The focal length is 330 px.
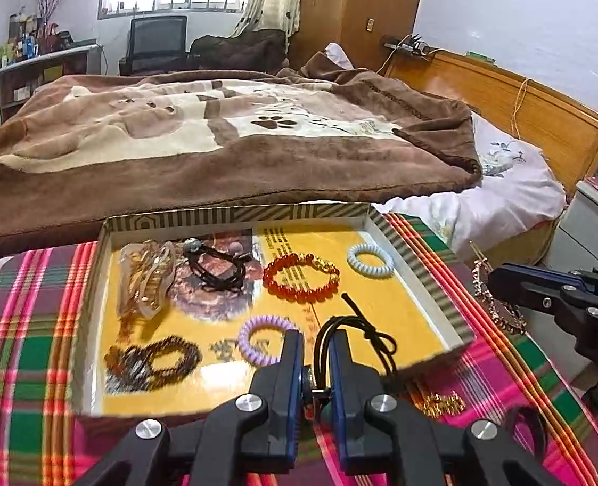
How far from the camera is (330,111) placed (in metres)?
1.195

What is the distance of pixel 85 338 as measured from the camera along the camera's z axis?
0.215m

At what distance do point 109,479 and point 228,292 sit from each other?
255mm

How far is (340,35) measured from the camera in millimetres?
1697

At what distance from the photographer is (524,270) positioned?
0.472 feet

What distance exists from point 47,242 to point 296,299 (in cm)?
37.0

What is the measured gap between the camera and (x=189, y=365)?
234mm

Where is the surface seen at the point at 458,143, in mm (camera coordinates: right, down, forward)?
(538, -345, 987)

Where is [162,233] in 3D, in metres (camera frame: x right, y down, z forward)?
(-0.156, -0.012, 0.352)

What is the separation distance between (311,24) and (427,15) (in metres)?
0.810

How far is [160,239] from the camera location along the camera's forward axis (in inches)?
13.92

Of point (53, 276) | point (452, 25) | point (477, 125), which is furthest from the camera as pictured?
point (452, 25)

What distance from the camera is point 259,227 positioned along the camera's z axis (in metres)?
0.389

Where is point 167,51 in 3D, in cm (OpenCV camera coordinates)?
(-97.7, -139.8, 195.6)

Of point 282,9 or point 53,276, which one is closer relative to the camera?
point 53,276

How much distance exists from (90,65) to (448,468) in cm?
238.0

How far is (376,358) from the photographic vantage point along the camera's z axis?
26.2 centimetres

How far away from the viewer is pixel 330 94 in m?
1.459

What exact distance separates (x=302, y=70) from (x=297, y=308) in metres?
1.850

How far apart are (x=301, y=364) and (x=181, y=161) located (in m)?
0.615

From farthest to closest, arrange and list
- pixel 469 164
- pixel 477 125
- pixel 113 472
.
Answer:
1. pixel 477 125
2. pixel 469 164
3. pixel 113 472

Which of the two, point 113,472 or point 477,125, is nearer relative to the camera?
point 113,472

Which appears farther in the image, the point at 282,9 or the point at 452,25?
the point at 282,9
